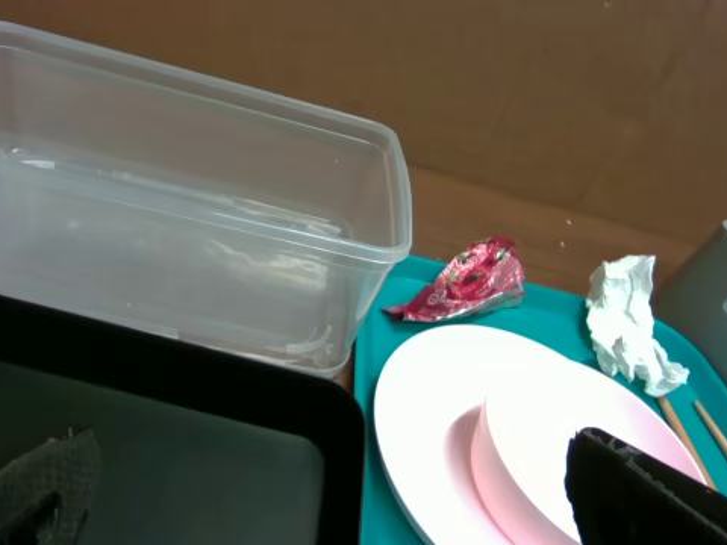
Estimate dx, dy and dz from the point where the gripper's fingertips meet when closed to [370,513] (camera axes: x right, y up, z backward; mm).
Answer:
(10, -85, -147)

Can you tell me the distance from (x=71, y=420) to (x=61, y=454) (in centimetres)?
18.6

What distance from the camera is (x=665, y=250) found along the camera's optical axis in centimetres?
63.4

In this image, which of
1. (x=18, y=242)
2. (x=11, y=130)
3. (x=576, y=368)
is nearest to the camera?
(x=18, y=242)

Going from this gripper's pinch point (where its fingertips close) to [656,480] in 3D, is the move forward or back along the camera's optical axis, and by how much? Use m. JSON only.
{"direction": "back", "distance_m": 0.021}

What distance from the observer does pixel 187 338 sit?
286mm

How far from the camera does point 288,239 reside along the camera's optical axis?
9.43 inches

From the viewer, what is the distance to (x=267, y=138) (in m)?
0.389

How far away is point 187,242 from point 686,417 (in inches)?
14.99

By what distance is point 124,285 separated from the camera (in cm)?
26.5

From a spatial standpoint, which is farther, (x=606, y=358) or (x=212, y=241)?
(x=606, y=358)

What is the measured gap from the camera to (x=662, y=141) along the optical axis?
1.952ft

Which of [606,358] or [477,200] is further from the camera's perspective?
[477,200]

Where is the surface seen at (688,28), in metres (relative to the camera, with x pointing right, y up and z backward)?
(0.333, 0.252, -0.522)

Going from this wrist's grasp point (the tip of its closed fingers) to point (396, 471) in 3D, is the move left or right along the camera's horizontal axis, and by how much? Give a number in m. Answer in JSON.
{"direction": "right", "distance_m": 0.022}

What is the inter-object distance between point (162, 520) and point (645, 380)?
14.26 inches

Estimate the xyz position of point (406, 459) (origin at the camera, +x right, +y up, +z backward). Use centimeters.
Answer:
(2.2, -9.7, -25.5)

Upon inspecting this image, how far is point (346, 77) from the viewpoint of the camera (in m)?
0.562

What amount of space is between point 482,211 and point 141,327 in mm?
408

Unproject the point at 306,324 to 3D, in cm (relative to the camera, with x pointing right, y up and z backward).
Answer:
(-3.3, -3.0, -28.4)

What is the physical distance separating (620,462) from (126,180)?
16.41 inches

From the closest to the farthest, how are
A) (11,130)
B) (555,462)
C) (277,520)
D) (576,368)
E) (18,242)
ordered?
(277,520), (18,242), (555,462), (576,368), (11,130)

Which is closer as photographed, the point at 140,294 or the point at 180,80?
the point at 140,294

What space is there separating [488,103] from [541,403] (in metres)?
0.376

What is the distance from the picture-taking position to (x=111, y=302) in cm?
27.1

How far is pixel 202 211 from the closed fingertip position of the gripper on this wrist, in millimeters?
167

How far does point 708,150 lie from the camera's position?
600 mm
